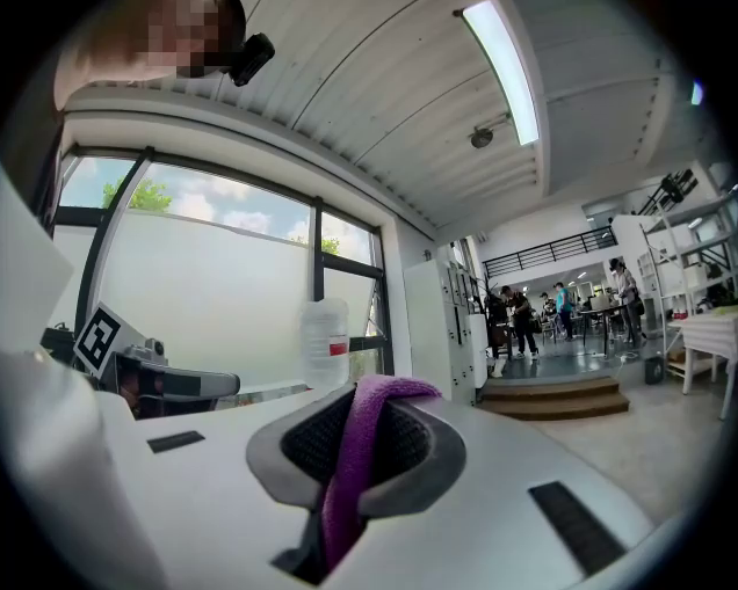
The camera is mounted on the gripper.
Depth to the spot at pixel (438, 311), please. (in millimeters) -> Around 1638 millimeters
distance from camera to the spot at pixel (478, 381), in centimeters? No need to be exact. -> Around 199 centimeters
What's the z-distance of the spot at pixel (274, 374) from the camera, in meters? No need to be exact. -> Around 1.16 meters
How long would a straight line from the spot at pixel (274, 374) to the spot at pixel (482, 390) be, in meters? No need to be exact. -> Around 2.53 meters
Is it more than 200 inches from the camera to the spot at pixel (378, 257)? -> No
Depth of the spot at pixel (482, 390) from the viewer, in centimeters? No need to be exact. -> Around 200 centimeters
